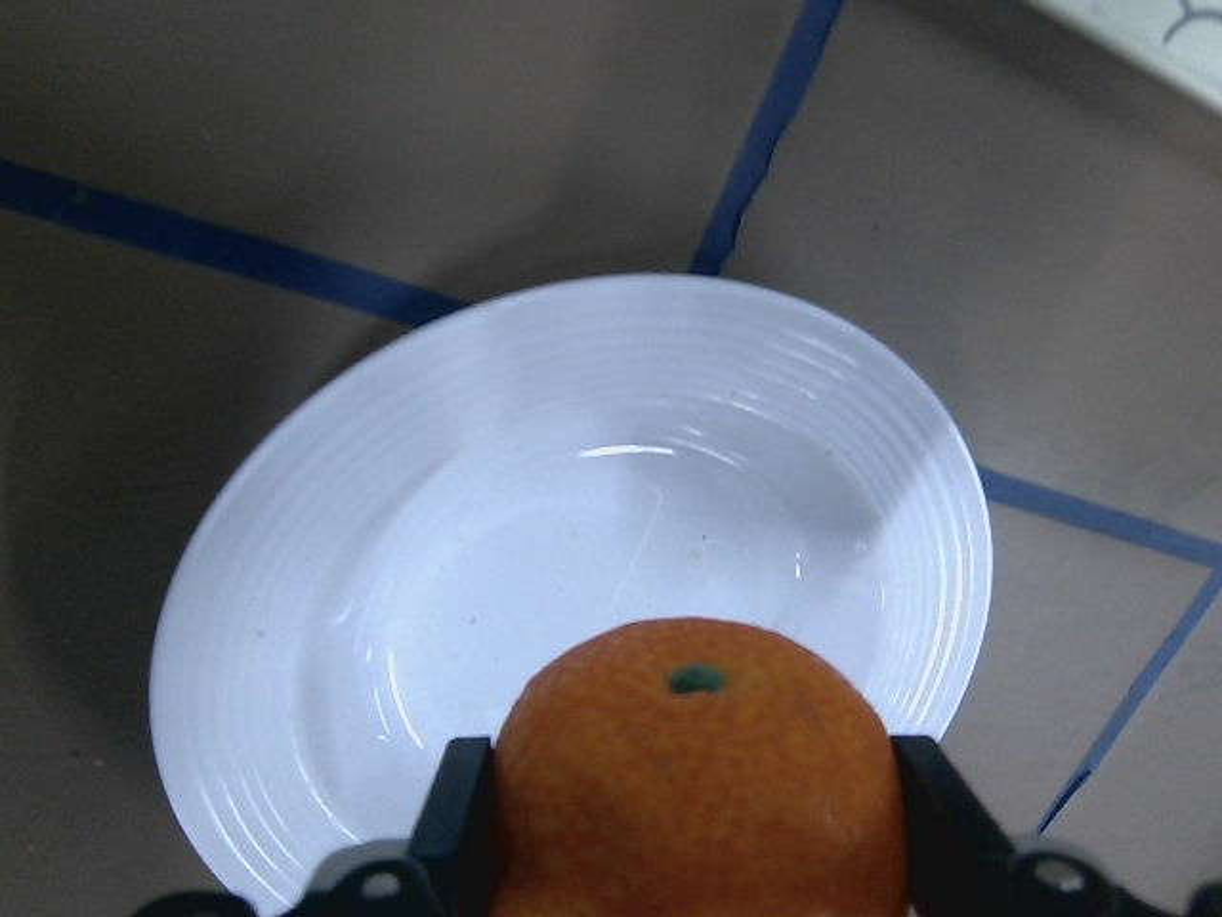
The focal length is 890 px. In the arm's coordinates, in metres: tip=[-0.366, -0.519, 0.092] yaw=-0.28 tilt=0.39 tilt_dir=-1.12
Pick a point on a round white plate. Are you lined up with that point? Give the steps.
Round white plate: at (569, 459)
Spot straight below the gripper: (571, 542)
Error right in the picture ≈ -0.001 m
Error up in the picture ≈ 0.028 m
Picture right, in the arm's axes = (cos(yaw), sin(yaw)) = (cos(-0.28), sin(-0.28)) = (0.961, -0.276)
Picture up, in the arm's axes = (-sin(yaw), cos(yaw)) = (0.276, 0.961)
Move = error right * picture right + error up * picture up = -0.001 * (0.961, -0.276) + 0.028 * (0.276, 0.961) = (0.007, 0.027) m
Goal = tip + move = (-0.366, -0.519) + (0.007, 0.027) = (-0.359, -0.492) m
Length of the move = sqrt(0.007^2 + 0.027^2) = 0.028 m
Lined up (within 0.02 m)? 0.028 >= 0.02, so no
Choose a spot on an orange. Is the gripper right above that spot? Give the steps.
Orange: at (694, 768)
Spot straight below the gripper: (571, 542)
Error right in the picture ≈ -0.006 m (measured parallel to the ground, though from here the point appears right of the landing spot)
Error up in the picture ≈ 0.021 m (measured parallel to the ground, though from here the point appears below the landing spot)
Picture right, in the arm's axes = (cos(yaw), sin(yaw)) = (cos(-0.28), sin(-0.28)) = (0.961, -0.276)
Picture up, in the arm's axes = (-sin(yaw), cos(yaw)) = (0.276, 0.961)
Move = error right * picture right + error up * picture up = -0.006 * (0.961, -0.276) + 0.021 * (0.276, 0.961) = (0.000, 0.022) m
Goal = tip + move = (-0.366, -0.519) + (0.000, 0.022) = (-0.366, -0.497) m
Length of the move = sqrt(0.000^2 + 0.022^2) = 0.022 m
Lined up (within 0.02 m)? 0.022 >= 0.02, so no
